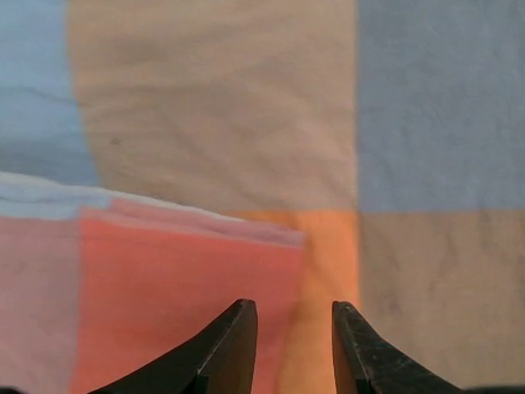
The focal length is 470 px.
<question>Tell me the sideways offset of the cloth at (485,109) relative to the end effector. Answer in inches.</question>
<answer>right by 2.9 in</answer>
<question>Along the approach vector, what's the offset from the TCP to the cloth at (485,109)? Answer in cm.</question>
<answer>7.5 cm</answer>
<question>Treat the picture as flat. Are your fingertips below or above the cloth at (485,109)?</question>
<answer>below</answer>
